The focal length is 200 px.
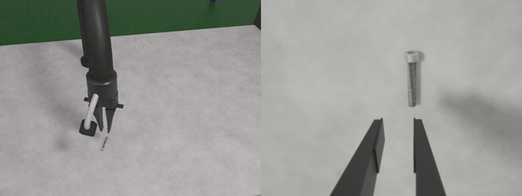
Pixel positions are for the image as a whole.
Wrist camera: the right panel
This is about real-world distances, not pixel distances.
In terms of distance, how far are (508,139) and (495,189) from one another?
0.087m

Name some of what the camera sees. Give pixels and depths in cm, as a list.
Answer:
- bolt [411, 76]: 17.1 cm

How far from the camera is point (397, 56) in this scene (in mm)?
173

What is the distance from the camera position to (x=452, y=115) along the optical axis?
199 millimetres

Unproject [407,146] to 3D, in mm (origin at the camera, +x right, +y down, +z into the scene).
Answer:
(19, 54, 225)

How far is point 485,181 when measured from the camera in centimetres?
24.5

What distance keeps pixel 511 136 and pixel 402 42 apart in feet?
0.509

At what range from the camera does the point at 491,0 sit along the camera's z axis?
14.2 cm

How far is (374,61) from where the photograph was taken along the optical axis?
0.584 ft

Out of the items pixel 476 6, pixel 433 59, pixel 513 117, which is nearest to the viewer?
pixel 476 6

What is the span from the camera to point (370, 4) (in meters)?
0.155

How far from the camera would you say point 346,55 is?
7.01 inches

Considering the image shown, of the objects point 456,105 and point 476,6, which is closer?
point 476,6

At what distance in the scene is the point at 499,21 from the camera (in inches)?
5.87

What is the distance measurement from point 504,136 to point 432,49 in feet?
0.420

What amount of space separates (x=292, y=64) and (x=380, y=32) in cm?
8.6

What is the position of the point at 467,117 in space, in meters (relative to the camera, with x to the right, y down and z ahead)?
(0.079, 0.021, 0.198)
